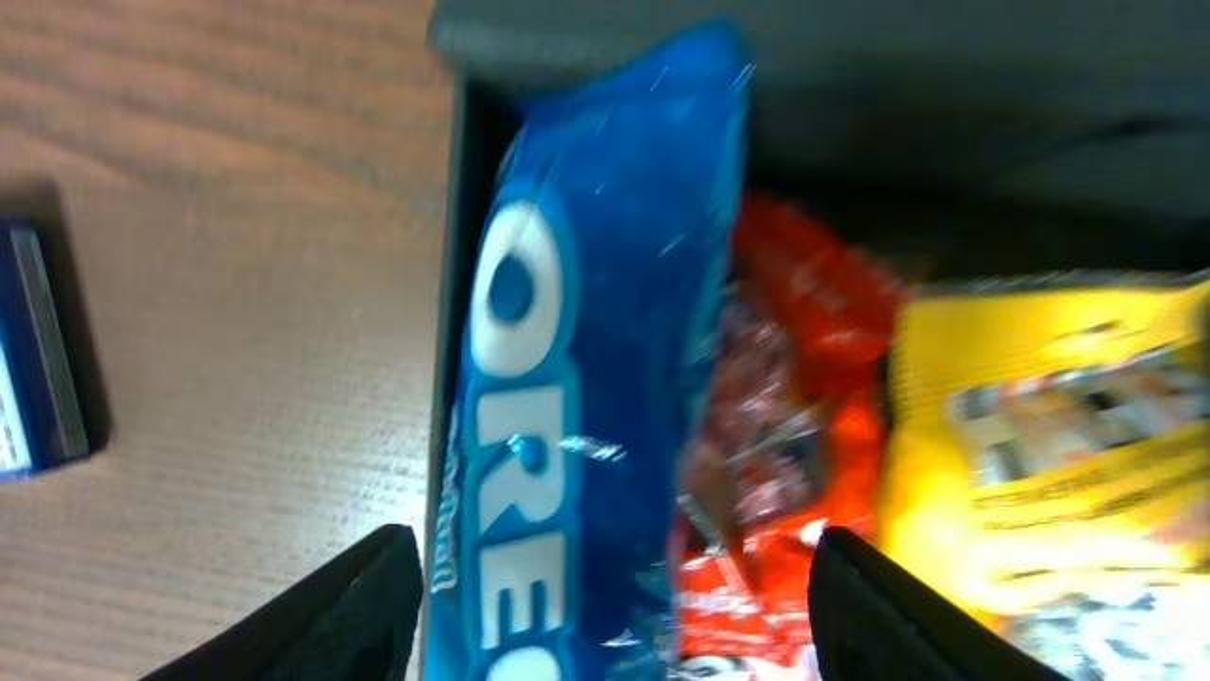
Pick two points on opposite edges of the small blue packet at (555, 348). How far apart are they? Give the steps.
Actual span ~ 4.2 cm
Opposite edges: (466, 336), (710, 371)
Apparent span = sqrt((710 - 466)**2 + (371 - 336)**2) = 246 px
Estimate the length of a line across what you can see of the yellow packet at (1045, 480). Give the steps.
Actual span ~ 7.4 cm
Opposite edges: (1045, 286), (1045, 602)
Apparent span = 602 - 286 = 316 px
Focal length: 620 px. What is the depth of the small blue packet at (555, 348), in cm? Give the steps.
Depth = focal length * actual span / apparent span = 620 * 4.2 / 246 = 10.6 cm
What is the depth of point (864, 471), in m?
0.148
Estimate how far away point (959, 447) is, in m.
0.128
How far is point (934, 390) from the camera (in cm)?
12.9
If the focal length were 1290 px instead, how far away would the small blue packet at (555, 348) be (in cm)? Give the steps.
Depth = focal length * actual span / apparent span = 1290 * 4.2 / 246 = 22.0 cm
